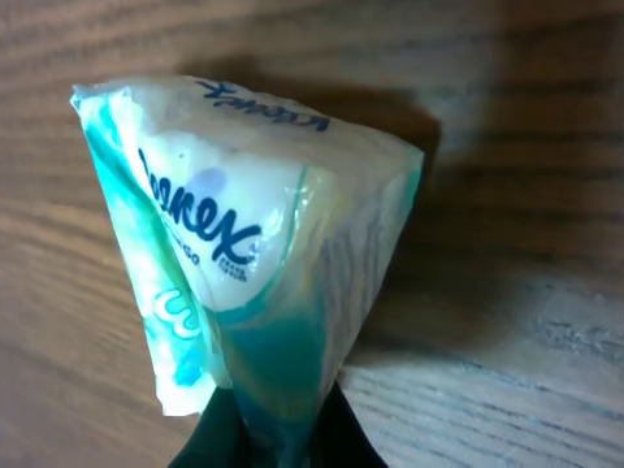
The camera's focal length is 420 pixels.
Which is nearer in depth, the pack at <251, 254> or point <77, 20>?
The pack at <251, 254>
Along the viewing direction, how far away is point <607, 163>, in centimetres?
6.5 centimetres
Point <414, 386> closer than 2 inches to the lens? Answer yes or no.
No
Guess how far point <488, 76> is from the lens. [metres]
0.066 metres
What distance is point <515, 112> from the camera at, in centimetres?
6.6 centimetres
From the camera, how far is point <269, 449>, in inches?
2.5 inches
